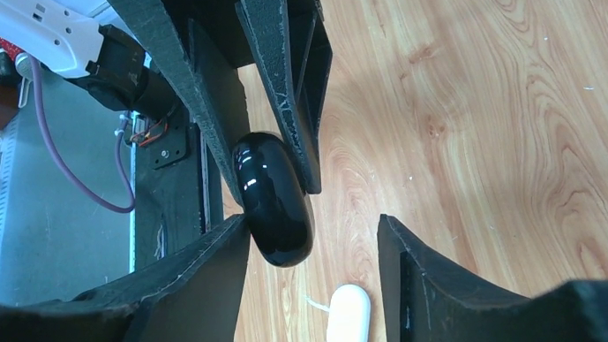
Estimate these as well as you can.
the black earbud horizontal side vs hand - Left.
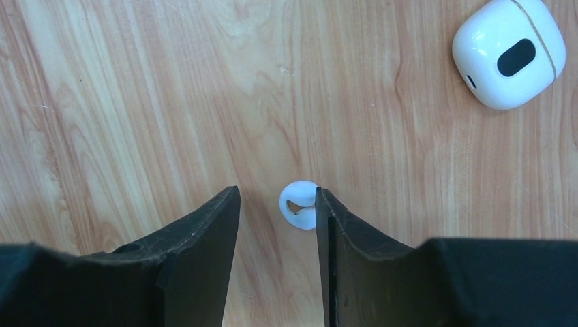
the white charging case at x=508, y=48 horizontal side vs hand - Right.
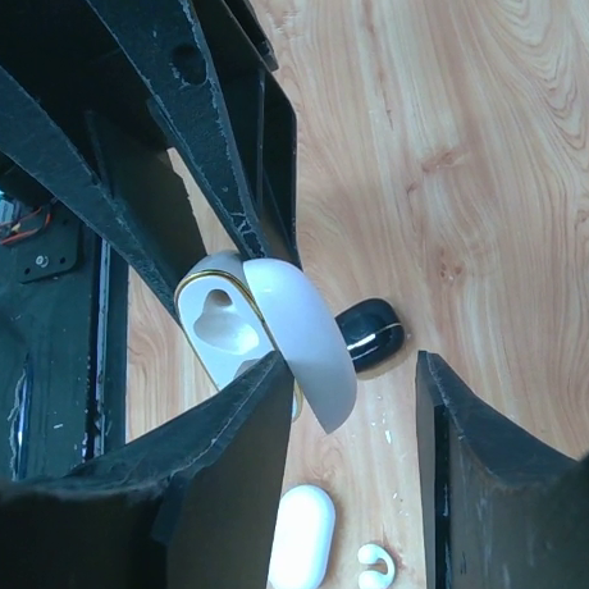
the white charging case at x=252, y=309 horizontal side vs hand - Left.
